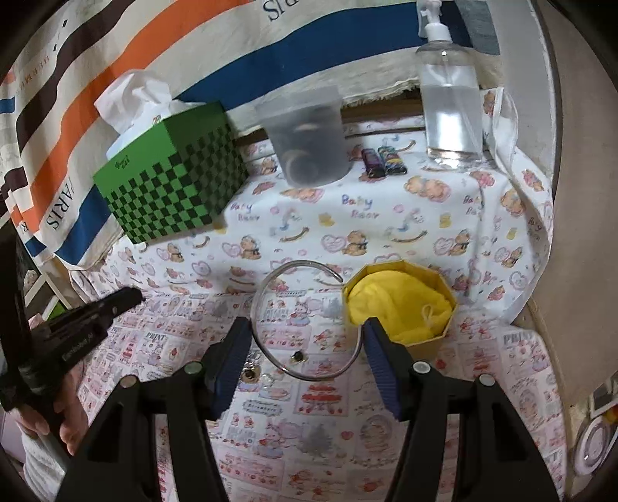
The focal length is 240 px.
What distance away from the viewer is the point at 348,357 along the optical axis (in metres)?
0.23

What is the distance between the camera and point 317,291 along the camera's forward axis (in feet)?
1.05

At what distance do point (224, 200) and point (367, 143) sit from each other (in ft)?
0.66

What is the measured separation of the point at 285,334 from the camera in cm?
27.9

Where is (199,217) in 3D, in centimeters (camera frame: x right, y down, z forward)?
(-12.3, -4.9, 24.6)

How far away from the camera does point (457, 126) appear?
19.1 cm

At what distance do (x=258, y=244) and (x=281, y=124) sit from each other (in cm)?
14.4

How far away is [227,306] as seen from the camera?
34.2cm

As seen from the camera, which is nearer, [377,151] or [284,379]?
[284,379]

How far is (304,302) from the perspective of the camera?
311 millimetres

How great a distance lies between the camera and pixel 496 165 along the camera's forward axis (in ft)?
0.60

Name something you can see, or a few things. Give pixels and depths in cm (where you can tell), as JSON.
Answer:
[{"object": "clear pump bottle", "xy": [450, 104]}, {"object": "gold-rimmed earring", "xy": [249, 375], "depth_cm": 24.2}, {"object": "clear ring", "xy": [269, 380]}, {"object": "thin silver choker ring", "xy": [305, 321]}, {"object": "cloth-covered table", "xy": [386, 232], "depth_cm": 24.0}, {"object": "small dark stud", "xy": [297, 355], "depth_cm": 24.9}]

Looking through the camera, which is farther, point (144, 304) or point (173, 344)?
point (144, 304)

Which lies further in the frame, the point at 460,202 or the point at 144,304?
the point at 144,304

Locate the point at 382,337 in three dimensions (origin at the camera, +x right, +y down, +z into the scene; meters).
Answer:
(0.032, 0.032, 0.092)

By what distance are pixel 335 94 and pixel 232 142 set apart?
17.0cm

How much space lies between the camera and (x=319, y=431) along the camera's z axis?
17.6cm

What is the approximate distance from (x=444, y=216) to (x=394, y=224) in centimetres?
5.6
